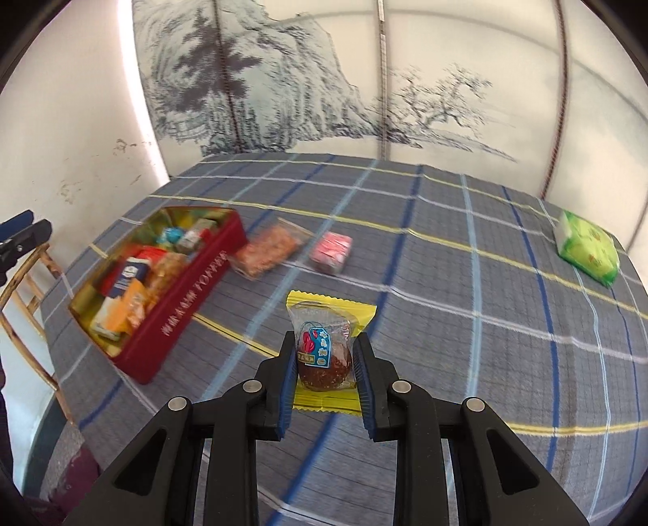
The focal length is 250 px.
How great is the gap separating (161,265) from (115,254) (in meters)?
0.093

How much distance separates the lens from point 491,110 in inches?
16.58

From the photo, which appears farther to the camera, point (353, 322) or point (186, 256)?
point (186, 256)

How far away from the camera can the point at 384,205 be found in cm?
37.8

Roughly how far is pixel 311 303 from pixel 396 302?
14.7cm

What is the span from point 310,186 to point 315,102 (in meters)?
0.368

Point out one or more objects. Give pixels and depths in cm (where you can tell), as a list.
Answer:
- yellow-edged snack [324, 360]: 10.4 cm
- green pack [587, 253]
- pink packet [332, 253]: 26.6 cm
- tin [190, 308]: 23.7 cm

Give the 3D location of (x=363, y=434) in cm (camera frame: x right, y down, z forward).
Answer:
(2.8, 11.9, 15.5)

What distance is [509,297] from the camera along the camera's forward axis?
229 mm

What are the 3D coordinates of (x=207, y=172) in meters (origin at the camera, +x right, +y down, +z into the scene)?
(-0.323, -0.282, 0.591)

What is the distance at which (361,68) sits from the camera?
0.490 m

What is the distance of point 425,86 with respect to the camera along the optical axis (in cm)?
46.6

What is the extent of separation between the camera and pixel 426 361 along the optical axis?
193mm

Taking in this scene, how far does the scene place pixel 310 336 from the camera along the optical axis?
106 mm

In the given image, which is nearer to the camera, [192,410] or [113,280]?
[192,410]

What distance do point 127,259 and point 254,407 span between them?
36.4cm

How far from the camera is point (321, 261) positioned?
0.869ft

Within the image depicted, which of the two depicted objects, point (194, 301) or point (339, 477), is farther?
point (194, 301)
